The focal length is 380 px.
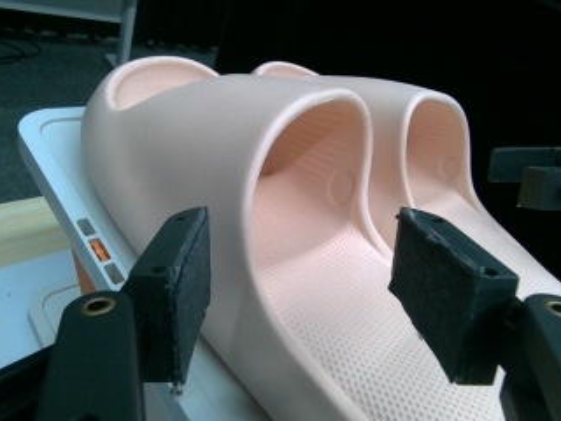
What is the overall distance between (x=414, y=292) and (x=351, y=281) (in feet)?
0.215

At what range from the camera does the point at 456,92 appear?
120.6cm

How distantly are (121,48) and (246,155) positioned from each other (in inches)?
80.69

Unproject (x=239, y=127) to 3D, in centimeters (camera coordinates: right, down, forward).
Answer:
(-1.4, -2.9, 13.0)

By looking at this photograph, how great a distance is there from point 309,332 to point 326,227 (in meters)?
0.062

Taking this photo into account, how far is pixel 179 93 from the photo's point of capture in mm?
159

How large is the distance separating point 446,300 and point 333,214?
104 mm

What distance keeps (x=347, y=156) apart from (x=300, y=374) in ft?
0.328

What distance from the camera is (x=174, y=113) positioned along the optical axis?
0.150 metres

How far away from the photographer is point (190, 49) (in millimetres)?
2516

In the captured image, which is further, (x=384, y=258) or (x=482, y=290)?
(x=384, y=258)

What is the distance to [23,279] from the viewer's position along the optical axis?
30.3 cm

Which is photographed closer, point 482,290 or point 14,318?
point 482,290

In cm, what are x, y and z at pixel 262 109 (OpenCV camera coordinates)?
(-0.6, -3.5, 13.2)

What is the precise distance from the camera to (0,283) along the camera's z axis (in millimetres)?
294

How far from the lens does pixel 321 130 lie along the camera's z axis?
184 mm

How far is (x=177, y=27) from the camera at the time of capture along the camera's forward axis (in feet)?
7.784

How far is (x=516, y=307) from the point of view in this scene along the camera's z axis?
0.070 metres

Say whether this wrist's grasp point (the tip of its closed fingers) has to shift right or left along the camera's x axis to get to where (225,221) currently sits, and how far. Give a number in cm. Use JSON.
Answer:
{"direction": "left", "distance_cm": 2.4}

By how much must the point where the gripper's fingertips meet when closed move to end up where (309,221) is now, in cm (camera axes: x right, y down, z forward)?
(0.7, -0.2, 6.5)

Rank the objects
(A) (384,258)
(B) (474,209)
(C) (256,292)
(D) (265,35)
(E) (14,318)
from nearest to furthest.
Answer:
1. (C) (256,292)
2. (A) (384,258)
3. (B) (474,209)
4. (E) (14,318)
5. (D) (265,35)

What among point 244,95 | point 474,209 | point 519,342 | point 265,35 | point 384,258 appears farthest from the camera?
point 265,35

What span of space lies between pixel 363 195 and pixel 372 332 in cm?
6.6

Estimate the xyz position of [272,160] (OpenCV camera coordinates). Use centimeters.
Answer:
(-0.4, -2.7, 20.8)

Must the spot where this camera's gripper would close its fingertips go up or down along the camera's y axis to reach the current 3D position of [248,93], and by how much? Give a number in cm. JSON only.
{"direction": "up", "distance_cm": 5.2}

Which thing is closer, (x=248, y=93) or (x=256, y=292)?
(x=256, y=292)

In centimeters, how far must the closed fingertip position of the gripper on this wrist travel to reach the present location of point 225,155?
3.9
